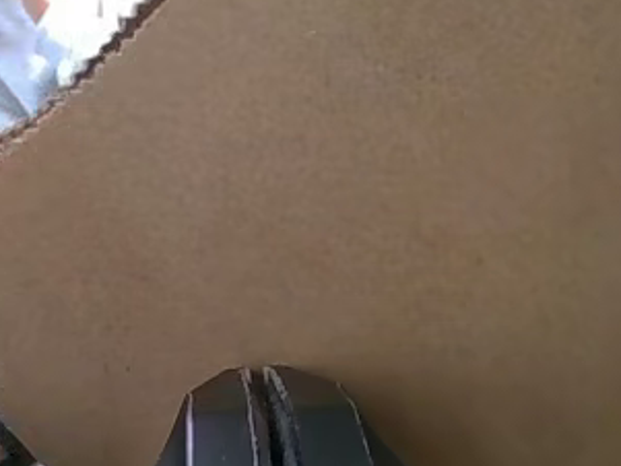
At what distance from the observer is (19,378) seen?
10.9 cm

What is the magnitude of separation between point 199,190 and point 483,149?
1.26 inches

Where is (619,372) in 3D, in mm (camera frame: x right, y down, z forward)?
(33, 15, 93)

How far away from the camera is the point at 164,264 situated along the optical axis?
10.0 cm

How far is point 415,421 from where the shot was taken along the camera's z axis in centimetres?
9.8

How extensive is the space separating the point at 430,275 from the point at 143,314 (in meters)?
0.04

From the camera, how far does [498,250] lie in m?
0.09

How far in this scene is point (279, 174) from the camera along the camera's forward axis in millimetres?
95

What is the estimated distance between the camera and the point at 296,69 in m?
0.09

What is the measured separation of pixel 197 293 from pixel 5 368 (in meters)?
0.03

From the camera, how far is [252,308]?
3.90 inches

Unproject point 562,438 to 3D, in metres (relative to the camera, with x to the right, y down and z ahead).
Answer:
(0.028, 0.024, 0.096)

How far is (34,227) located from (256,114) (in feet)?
0.11

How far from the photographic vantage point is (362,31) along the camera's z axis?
0.09 meters

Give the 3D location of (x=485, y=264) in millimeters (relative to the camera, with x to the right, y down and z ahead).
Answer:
(19, 4, 94)

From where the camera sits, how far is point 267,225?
0.318 feet

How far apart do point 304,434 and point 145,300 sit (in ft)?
0.10

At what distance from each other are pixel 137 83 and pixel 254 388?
0.125 feet
